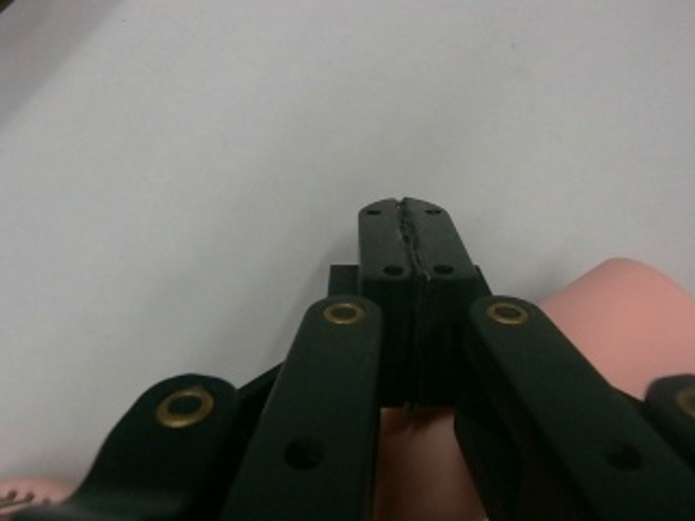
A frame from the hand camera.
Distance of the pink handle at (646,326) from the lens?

Roughly 0.08 m from the viewpoint.

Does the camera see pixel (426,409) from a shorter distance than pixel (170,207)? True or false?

True

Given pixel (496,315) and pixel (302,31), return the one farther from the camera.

I'd go with pixel (302,31).

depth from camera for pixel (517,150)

Looks like 0.12 m.

